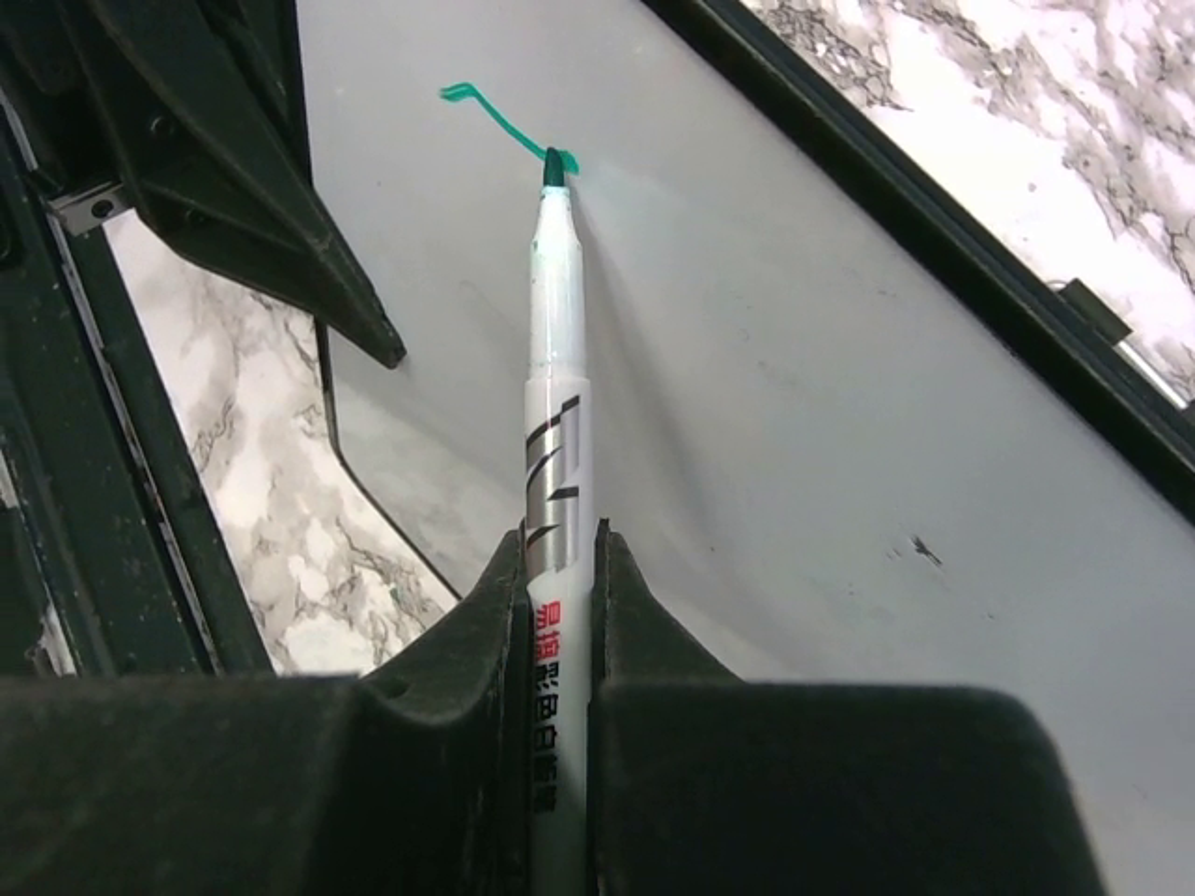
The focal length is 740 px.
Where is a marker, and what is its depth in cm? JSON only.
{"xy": [562, 521], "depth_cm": 10.5}
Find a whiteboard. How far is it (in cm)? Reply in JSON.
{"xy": [841, 480], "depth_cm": 11.5}
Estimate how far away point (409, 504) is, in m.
0.305
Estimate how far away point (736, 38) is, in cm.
8.1
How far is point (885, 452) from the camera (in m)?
0.105
